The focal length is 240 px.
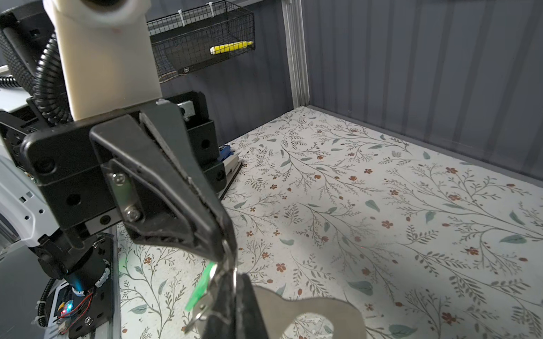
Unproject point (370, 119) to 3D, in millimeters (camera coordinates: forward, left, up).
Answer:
(750, -288, 144)

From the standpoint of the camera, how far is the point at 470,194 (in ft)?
1.584

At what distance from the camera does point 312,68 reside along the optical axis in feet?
2.770

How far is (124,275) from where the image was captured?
443mm

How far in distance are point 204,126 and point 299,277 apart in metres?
0.323

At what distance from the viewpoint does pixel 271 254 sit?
17.27 inches

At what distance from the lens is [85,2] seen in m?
0.081

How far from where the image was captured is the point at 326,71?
0.799 metres

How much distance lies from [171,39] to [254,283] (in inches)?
22.81

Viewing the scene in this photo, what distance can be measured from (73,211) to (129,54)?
8.4 cm

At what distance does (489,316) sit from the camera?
0.340m

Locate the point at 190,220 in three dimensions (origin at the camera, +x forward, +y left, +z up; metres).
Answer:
(0.085, 0.030, -0.018)

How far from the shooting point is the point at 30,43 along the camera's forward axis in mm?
131

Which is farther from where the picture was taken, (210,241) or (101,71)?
(101,71)

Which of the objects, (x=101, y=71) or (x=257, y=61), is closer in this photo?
(x=101, y=71)

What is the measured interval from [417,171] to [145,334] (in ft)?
1.914

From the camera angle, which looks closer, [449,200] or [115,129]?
[115,129]

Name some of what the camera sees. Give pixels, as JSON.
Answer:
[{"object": "keyring", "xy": [322, 314]}, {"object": "green tag", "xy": [202, 290]}]
